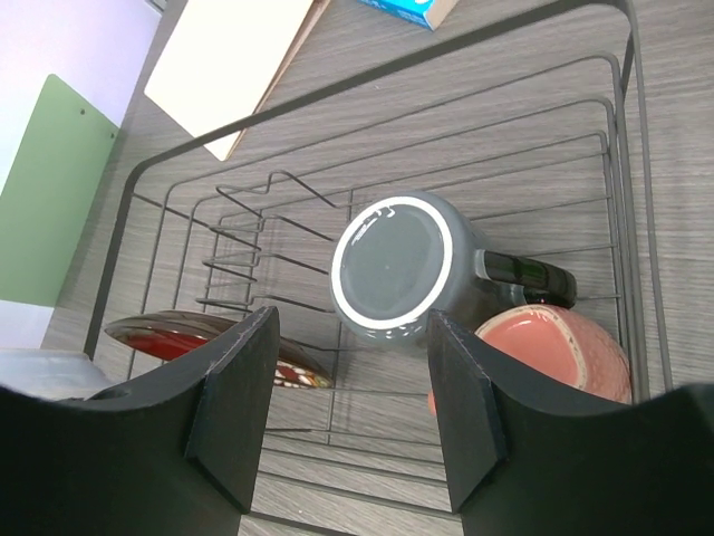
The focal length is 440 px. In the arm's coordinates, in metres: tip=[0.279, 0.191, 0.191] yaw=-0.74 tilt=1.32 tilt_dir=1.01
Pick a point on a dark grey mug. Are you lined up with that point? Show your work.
Dark grey mug: pixel (409, 257)
Where the gripper would land if lowered vertically: (502, 380)
Offset right in the image ≈ -0.006 m
Offset up in the image ≈ 0.047 m
Image right, in the arm's axes = (cos(yaw), sin(yaw)) = (cos(-0.74), sin(-0.74)) = (0.738, -0.674)
Image up, in the arm's axes = (-sin(yaw), cos(yaw)) = (0.674, 0.738)
Move = offset right × image right + offset up × image up = -0.006 × (0.738, -0.674) + 0.047 × (0.674, 0.738) = (0.027, 0.039) m
Goal = tip + move = (0.279, 0.191) + (0.027, 0.039) = (0.306, 0.230) m
Distance to move = √(0.027² + 0.039²) = 0.047 m
Lined up (within 0.02 m)? 0.047 ≥ 0.02, so no
